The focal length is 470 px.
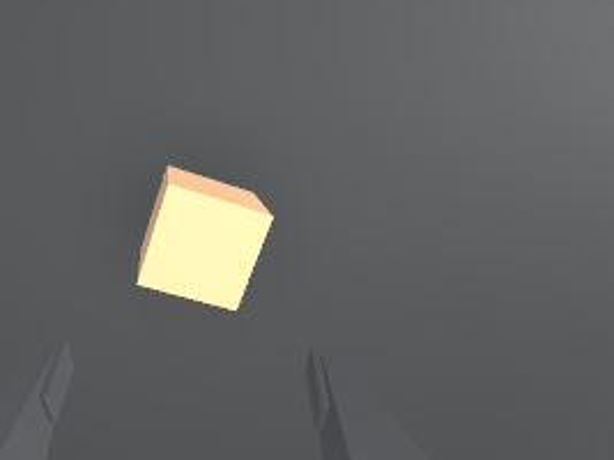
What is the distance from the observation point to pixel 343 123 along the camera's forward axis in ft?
0.699

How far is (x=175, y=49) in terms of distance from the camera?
0.182 meters

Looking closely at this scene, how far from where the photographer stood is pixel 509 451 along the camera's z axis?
33.5cm

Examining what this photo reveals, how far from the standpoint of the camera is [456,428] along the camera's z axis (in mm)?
303

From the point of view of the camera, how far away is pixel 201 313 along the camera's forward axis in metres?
0.221

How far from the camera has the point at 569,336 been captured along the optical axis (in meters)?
0.310

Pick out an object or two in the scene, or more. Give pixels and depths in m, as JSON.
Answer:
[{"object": "block", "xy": [203, 240], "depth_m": 0.168}]

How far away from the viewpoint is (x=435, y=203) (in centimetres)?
24.0
